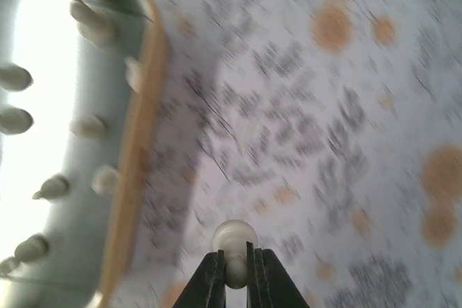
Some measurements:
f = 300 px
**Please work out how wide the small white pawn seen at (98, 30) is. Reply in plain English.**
I'd put it at 0.7 inches.

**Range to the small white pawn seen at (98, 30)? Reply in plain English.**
Around 6.7 inches.

